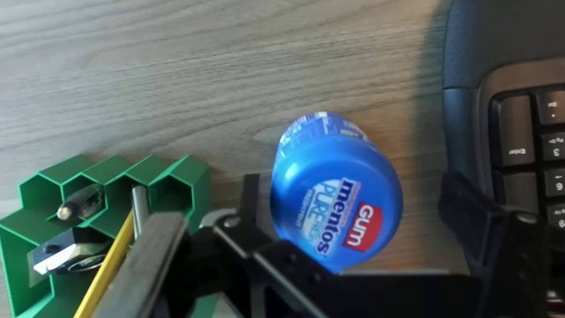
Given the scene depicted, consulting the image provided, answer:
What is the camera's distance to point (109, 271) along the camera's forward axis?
18.1 cm

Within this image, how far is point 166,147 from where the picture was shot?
0.811 ft

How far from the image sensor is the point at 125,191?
226 mm

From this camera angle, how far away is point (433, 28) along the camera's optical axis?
219 millimetres

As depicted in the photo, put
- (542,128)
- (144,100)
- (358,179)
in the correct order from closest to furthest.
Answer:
1. (358,179)
2. (542,128)
3. (144,100)

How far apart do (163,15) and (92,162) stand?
0.353ft

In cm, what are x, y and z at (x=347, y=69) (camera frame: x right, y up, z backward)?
(4.0, 5.5, -22.7)

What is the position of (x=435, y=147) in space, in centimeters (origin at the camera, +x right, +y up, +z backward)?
(9.7, 0.7, -23.6)

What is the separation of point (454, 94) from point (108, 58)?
0.686 feet

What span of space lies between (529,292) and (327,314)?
1.76 inches

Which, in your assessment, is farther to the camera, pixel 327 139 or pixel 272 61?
pixel 272 61

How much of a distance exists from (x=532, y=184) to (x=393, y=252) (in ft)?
0.317

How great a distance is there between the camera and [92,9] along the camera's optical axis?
0.228 metres

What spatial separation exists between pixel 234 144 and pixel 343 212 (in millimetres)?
112

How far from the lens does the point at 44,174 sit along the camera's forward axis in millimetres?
215

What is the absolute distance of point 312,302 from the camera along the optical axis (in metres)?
0.077

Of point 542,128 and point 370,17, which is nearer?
point 542,128

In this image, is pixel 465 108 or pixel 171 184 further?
pixel 171 184

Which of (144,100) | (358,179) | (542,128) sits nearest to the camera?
(358,179)

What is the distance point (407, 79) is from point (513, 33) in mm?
59

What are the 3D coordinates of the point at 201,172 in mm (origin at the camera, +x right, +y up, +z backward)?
(-51, -8, -233)

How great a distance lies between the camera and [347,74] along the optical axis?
228mm

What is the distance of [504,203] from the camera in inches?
7.81
